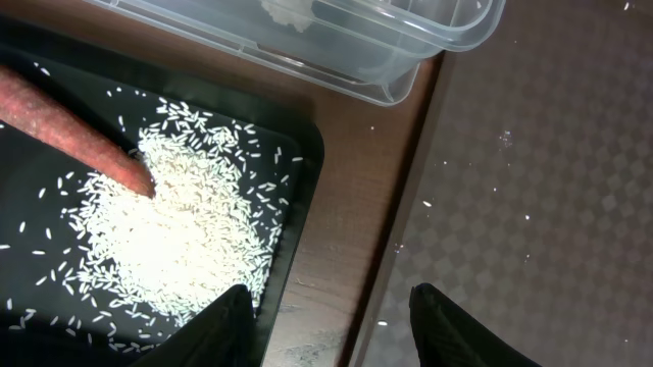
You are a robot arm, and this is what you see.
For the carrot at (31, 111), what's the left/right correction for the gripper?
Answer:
My estimate is 16.7 cm to the left.
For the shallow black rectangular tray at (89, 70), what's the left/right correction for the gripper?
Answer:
My estimate is 15.3 cm to the left.
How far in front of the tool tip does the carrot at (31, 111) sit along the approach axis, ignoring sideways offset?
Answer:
Still 11.3 cm.
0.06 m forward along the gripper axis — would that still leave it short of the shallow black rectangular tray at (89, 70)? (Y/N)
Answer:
Y
